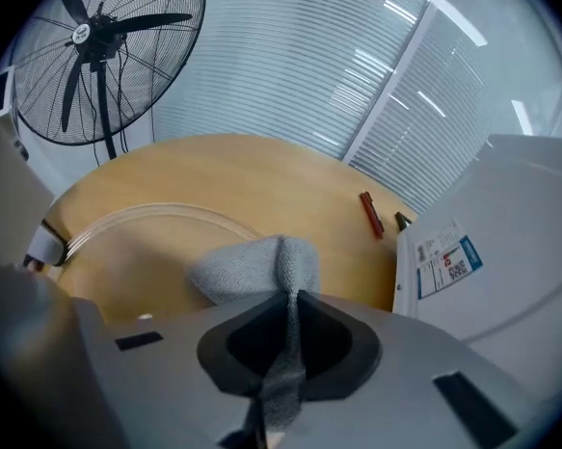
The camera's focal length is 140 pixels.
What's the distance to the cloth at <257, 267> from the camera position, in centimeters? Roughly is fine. 12
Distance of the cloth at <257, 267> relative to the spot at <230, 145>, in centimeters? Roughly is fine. 28
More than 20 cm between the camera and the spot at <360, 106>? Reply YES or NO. YES
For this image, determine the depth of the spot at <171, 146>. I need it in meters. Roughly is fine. 0.22
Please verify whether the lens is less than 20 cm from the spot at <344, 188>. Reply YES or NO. NO
